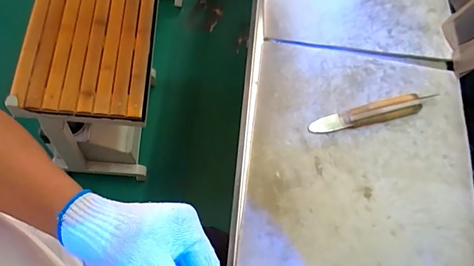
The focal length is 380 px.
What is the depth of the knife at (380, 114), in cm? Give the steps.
Edges: (307, 127), (435, 96)
Real size across the line of sight ≈ 18.2 cm
Size in the image = sqrt((435 - 307)^2 + (127 - 96)^2) = 132 px
Depth = focal length * real size / size in the image = 380 * 18.2 / 132 = 52.4 cm
